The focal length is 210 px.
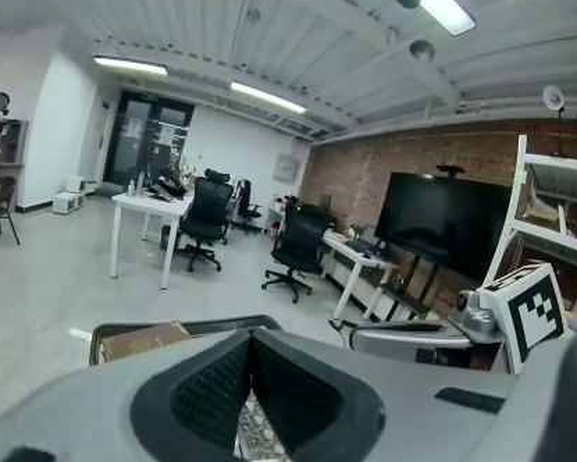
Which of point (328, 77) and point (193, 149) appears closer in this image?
point (328, 77)

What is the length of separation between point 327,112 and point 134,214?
13.059ft

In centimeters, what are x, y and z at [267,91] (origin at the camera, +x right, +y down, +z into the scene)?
(-23.9, -207.4, 275.7)

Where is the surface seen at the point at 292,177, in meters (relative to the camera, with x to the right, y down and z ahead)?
(0.128, -1.372, 5.319)

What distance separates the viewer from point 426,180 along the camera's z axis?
1.807 m

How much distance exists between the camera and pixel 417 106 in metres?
2.580

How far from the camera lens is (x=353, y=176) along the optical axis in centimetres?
358.6

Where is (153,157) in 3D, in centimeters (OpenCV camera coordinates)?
(-308.1, -173.3, 406.1)

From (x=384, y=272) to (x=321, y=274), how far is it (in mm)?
1159

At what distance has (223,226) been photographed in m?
2.568

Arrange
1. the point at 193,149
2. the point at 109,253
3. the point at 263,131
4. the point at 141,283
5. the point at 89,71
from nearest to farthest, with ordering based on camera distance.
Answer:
the point at 141,283, the point at 109,253, the point at 89,71, the point at 193,149, the point at 263,131

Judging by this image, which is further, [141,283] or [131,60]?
[131,60]

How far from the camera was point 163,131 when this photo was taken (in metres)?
4.017

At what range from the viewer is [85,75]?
74.76 inches

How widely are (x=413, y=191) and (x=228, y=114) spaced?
4.352 meters

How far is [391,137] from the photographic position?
2953mm

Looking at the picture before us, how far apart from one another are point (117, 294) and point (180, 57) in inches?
134.93

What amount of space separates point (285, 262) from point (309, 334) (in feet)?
2.718

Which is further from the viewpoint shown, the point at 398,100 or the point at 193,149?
the point at 193,149

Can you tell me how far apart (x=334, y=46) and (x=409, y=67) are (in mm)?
857

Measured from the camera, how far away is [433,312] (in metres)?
1.897

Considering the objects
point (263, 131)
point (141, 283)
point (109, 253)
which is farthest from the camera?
point (263, 131)

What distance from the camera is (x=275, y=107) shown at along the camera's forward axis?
3870mm
